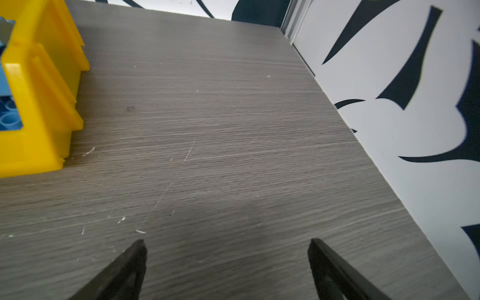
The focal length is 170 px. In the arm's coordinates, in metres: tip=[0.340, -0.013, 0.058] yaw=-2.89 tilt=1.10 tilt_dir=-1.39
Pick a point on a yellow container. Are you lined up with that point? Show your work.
Yellow container: pixel (44, 59)
Where the gripper would land, going straight down: (219, 257)
Offset right in the image ≈ -0.139 m
Offset up in the image ≈ 0.109 m
Image right, in the arm's axes = (cos(yaw), sin(yaw)) = (cos(-2.89), sin(-2.89)) = (-0.969, -0.249)
Image up, in the arm's axes = (-sin(yaw), cos(yaw)) = (0.249, -0.969)
Move = offset right × image right + offset up × image up = -0.139 × (-0.969, -0.249) + 0.109 × (0.249, -0.969) = (0.162, -0.071) m
New position = tip + move = (0.340, -0.013) + (0.162, -0.071) = (0.502, -0.084) m
Length of the move = √(0.162² + (-0.071)²) = 0.177 m
Lined up (within 0.02 m)? 0.177 ≥ 0.02, so no
